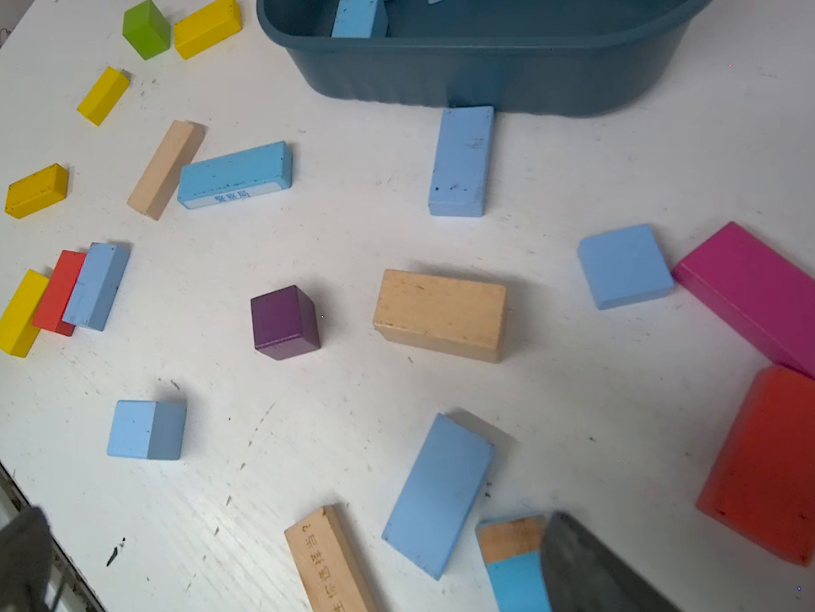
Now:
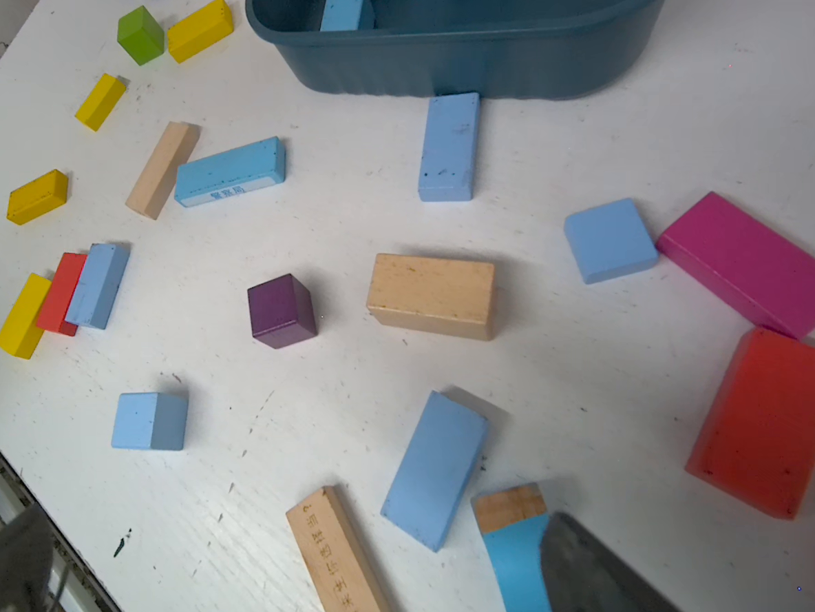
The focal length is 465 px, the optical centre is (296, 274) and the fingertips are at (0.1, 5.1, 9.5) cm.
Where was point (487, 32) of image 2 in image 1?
[504, 46]
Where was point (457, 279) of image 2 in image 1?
[467, 300]
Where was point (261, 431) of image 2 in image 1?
[261, 445]
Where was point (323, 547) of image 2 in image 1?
[321, 569]
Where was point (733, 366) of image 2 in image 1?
[748, 404]
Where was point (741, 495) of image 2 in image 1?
[754, 538]
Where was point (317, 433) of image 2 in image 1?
[318, 450]
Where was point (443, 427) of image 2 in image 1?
[448, 450]
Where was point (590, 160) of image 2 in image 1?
[608, 182]
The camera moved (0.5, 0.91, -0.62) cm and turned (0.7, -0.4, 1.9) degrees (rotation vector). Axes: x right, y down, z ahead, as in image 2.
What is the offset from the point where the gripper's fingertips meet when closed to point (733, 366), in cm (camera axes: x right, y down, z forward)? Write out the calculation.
Match in image 1: (748, 404)
Lens distortion: small, but non-square pixels can throw off triangulation
Depth by eye: about 19.0 cm
Right of the camera: about 17.9 cm
Down from the camera: about 3.5 cm
From the fingertips = (right, down, depth) - fingertips = (17.9, 3.5, 19.0) - (0.1, 5.1, 9.5) = (17.8, -1.6, 9.5) cm
Between the fingers? no
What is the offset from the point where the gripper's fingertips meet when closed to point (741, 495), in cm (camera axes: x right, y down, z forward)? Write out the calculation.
Match in image 1: (754, 538)
Lens distortion: small, but non-square pixels can throw off triangulation
Depth by eye: about 17.3 cm
Right of the camera: about 16.6 cm
Down from the camera: about 7.7 cm
From the fingertips = (right, down, depth) - fingertips = (16.6, 7.7, 17.3) - (0.1, 5.1, 9.5) = (16.5, 2.6, 7.8) cm
Between the fingers? no
